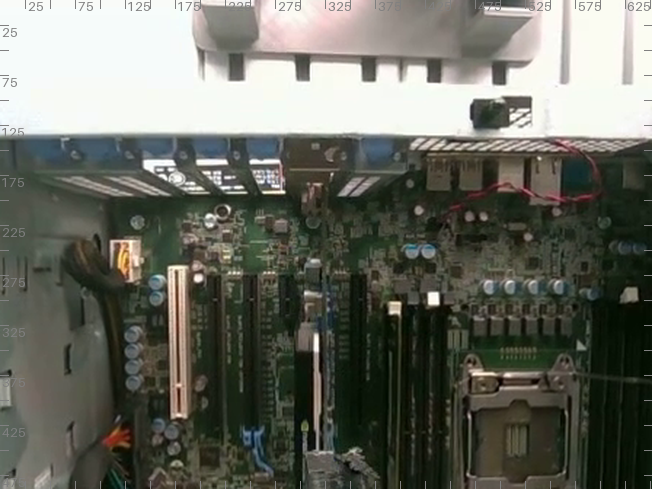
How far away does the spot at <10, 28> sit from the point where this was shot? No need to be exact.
34 centimetres

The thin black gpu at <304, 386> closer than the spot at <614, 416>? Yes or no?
yes

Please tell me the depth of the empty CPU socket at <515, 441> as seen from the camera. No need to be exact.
33 centimetres

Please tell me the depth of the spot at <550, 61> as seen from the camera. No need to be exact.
36 centimetres

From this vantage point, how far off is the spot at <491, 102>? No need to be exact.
18 centimetres

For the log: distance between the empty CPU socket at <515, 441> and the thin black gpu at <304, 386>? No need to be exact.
16 centimetres

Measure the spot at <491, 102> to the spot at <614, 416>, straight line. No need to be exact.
25 centimetres

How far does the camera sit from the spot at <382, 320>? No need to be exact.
33 centimetres

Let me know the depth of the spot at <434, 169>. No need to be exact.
32 centimetres

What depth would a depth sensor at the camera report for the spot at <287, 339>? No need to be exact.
33 centimetres

